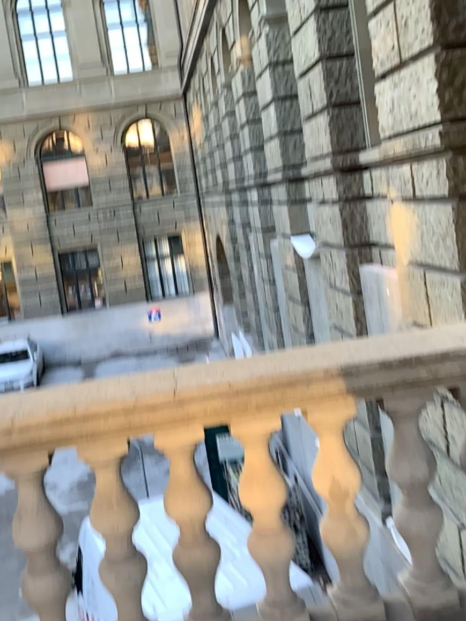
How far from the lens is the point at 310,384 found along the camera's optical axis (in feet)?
8.03

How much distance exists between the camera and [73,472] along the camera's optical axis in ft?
8.13

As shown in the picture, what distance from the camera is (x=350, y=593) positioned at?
103 inches

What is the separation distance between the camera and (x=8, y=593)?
259 cm

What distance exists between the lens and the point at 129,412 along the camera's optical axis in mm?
2404

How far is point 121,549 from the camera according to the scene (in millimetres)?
2571

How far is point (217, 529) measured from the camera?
259cm

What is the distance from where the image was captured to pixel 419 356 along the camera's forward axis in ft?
8.08

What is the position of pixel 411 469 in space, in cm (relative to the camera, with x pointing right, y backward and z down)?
(53, -261, 47)

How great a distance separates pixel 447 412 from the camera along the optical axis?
2604mm

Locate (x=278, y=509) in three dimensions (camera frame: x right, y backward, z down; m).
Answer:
(0.13, -2.56, 0.58)

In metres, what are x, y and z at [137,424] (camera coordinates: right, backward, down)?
(-0.27, -2.42, 0.32)
